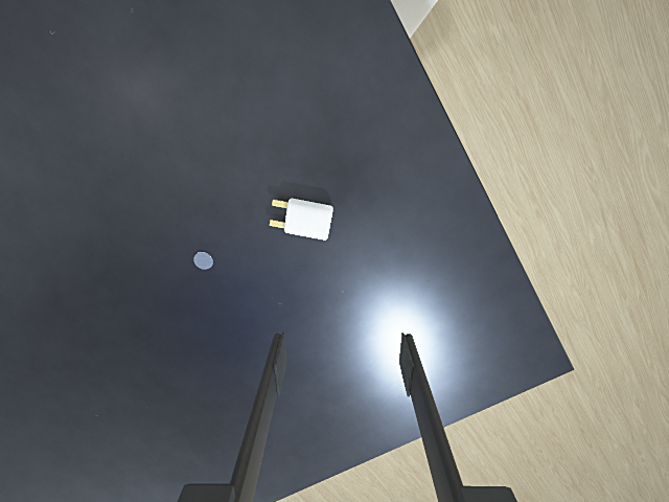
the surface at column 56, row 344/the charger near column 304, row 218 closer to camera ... the charger near column 304, row 218
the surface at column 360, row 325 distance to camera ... 38.0 centimetres
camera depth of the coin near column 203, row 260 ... 34.9 centimetres
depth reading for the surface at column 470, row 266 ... 35.0 centimetres
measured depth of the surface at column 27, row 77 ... 28.6 centimetres
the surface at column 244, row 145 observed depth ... 30.6 centimetres
